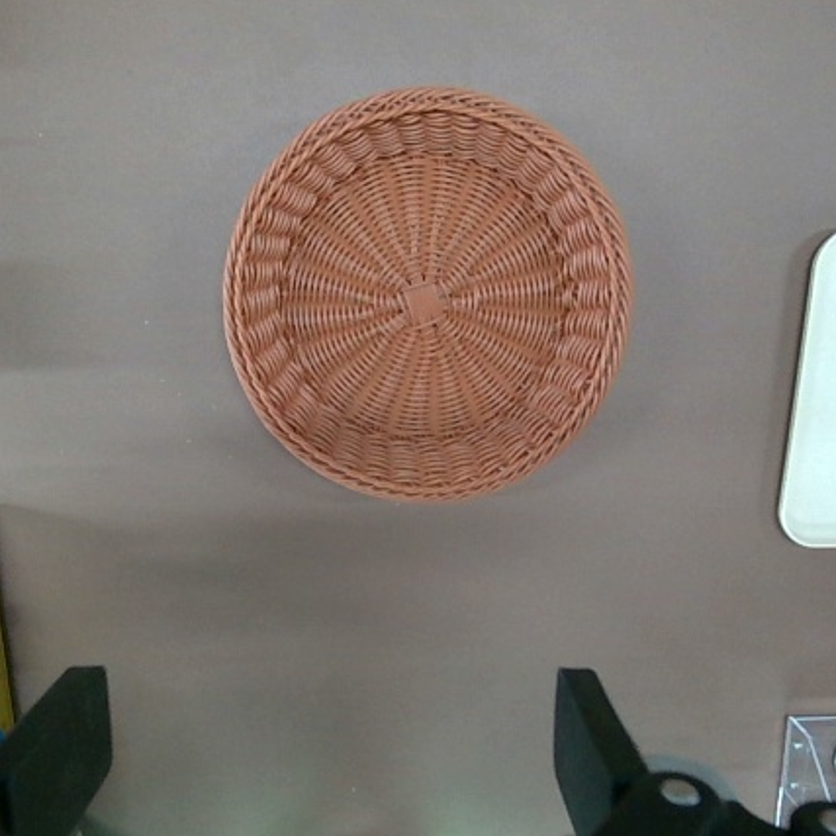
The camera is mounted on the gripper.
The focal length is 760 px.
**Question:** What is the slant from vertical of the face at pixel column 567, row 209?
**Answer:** approximately 28 deg

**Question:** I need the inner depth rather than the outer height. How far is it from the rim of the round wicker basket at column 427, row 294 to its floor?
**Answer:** approximately 4 centimetres

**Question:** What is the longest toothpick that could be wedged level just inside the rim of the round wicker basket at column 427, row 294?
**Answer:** approximately 27 centimetres

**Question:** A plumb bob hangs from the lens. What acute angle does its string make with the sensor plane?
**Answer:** approximately 78 deg

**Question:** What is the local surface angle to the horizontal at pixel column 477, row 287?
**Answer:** approximately 2 deg

